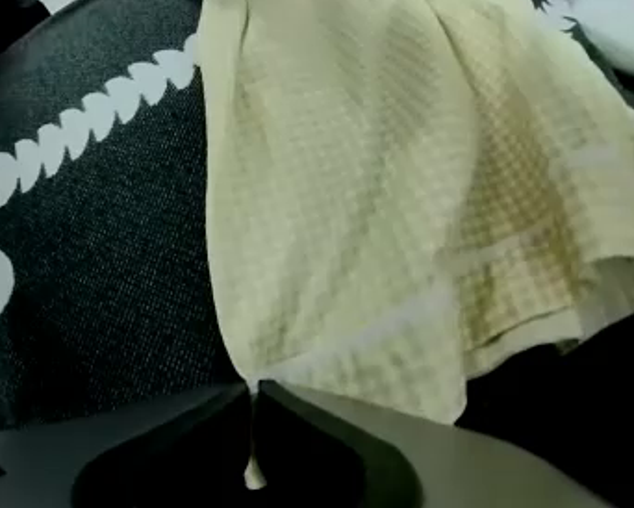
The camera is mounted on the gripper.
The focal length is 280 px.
Q: From the camera's point of view, is the spot at (x=88, y=210) or the spot at (x=219, y=38) farther away?
[A] the spot at (x=88, y=210)
[B] the spot at (x=219, y=38)
A: B
Q: Estimate how far from the lens the spot at (x=431, y=219) is.
[A] 12.6cm
[B] 20.6cm
A: A
Q: How far from the camera would you say the shorts located at (x=419, y=145) is?
[A] 18.5cm
[B] 9.4cm
[C] 13.2cm
A: C
Q: what is distance of the spot at (x=152, y=162) to the camera
[A] 18.5cm
[B] 28.2cm
[C] 12.1cm
A: C
